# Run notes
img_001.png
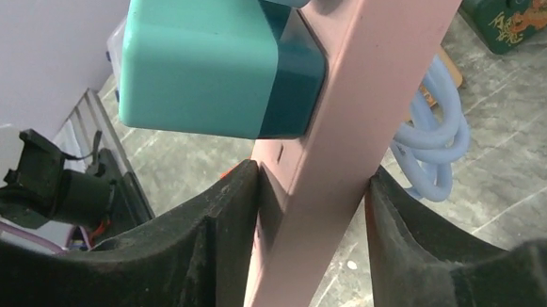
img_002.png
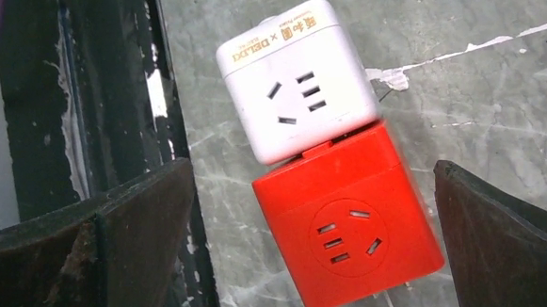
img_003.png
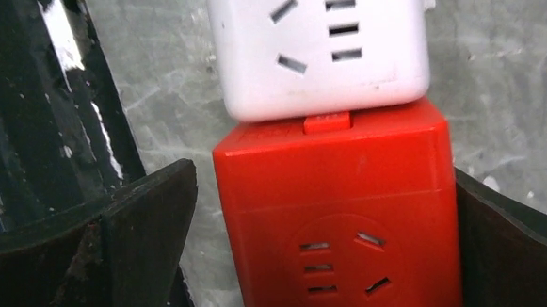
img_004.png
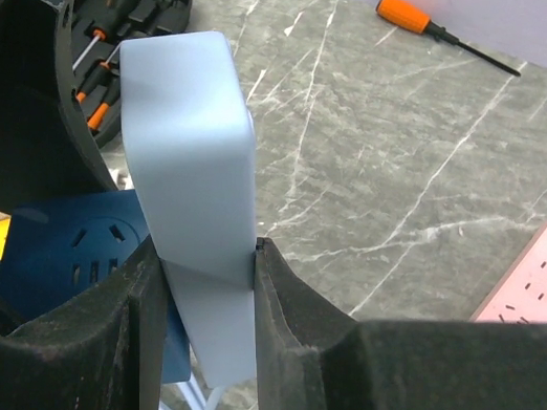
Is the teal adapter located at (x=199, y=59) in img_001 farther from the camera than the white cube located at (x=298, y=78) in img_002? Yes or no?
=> No
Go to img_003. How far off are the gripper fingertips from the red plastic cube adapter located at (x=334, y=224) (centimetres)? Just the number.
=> 5.1
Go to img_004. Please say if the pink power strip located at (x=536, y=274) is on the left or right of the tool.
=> right
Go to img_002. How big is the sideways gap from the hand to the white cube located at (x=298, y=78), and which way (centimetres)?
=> left: 0.7
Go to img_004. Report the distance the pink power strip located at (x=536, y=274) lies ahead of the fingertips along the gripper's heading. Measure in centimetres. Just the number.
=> 11.8
